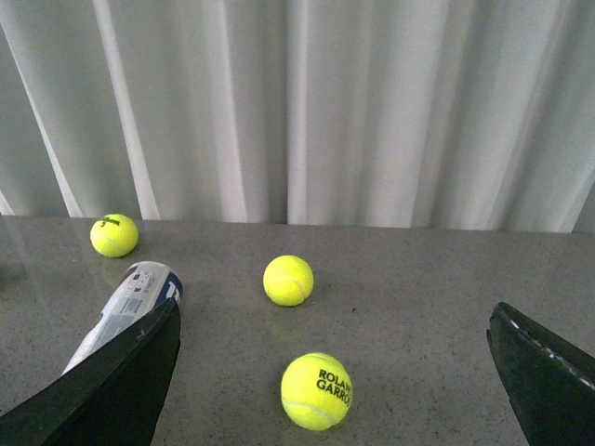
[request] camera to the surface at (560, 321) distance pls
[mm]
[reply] 491 millimeters.
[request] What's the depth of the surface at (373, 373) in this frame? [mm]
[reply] 413 millimeters.
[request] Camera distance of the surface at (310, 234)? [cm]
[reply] 67.7 centimeters.
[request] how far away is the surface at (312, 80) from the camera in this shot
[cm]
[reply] 56.3 centimeters.
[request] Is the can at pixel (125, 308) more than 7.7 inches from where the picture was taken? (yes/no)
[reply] Yes.
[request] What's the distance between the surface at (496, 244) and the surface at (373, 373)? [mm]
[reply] 385 millimeters.
